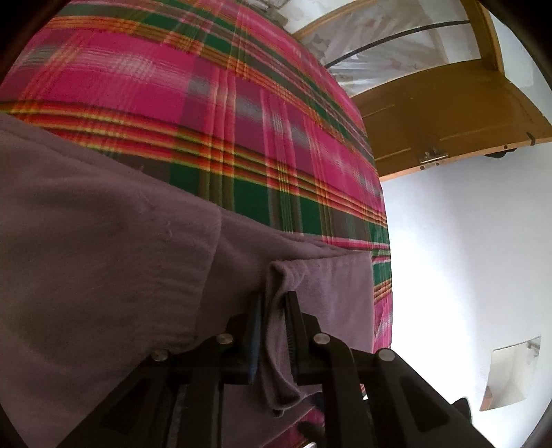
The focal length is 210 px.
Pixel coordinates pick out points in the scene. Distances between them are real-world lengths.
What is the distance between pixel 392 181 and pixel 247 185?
4.730ft

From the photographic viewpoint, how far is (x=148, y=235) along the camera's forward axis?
3.40 inches

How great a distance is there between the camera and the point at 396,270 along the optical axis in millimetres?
1160

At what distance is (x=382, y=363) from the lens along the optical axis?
0.200ft

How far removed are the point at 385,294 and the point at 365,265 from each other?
0.199 m

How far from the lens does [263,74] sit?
19.7 centimetres

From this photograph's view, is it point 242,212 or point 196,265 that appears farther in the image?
point 242,212

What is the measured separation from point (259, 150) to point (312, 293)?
124 millimetres

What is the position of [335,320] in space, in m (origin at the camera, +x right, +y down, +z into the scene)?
(0.054, 0.070, 0.173)

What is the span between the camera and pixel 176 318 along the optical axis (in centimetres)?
9.2

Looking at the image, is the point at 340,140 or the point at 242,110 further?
the point at 340,140

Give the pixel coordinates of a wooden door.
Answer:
(448, 114)

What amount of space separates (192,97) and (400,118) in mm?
1443

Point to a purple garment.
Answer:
(103,258)

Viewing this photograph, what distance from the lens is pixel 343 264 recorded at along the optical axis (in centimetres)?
19.3

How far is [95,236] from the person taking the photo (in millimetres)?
63

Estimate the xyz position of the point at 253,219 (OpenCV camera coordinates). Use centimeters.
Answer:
(-1.5, -1.6, 15.2)

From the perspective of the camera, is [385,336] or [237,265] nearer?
[237,265]

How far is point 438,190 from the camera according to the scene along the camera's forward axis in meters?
1.007
